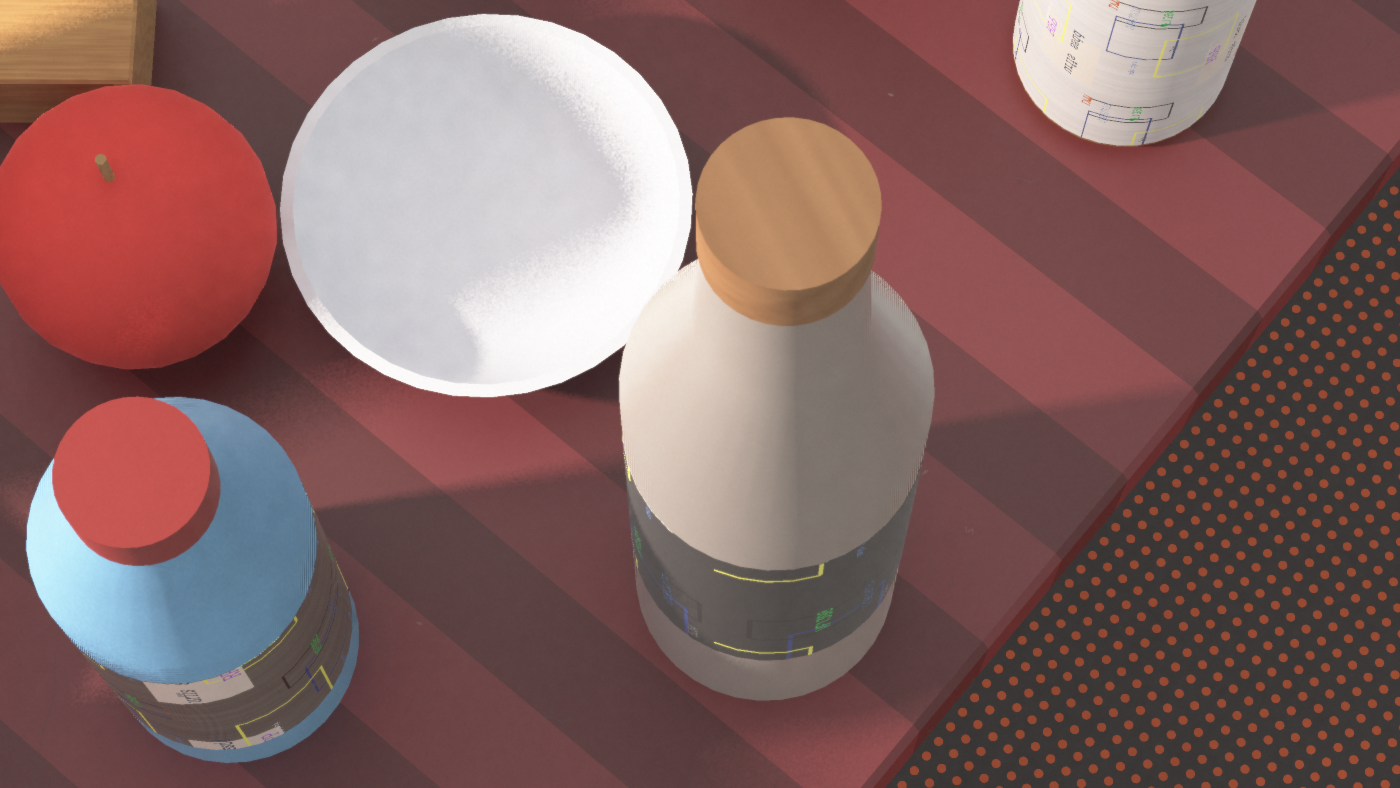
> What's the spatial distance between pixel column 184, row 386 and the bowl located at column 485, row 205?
approx. 0.084 meters
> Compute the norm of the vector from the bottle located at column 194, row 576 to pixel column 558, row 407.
approx. 0.148 meters
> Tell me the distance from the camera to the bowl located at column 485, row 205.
approx. 0.736 meters
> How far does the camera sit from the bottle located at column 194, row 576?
approx. 0.595 meters
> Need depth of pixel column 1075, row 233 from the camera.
approx. 0.738 meters
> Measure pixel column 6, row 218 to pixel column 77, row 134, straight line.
approx. 0.025 meters
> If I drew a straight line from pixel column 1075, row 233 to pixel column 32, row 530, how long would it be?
approx. 0.265 meters
